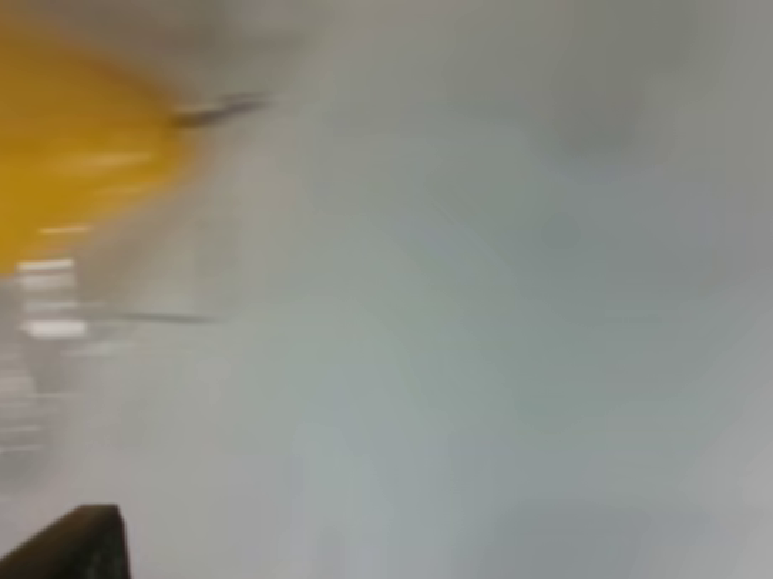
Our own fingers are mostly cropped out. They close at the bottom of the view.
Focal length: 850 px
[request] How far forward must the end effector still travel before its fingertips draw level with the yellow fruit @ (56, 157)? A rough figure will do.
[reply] The yellow fruit @ (56, 157): 0.14 metres.
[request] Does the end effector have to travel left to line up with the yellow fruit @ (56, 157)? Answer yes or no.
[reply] Yes
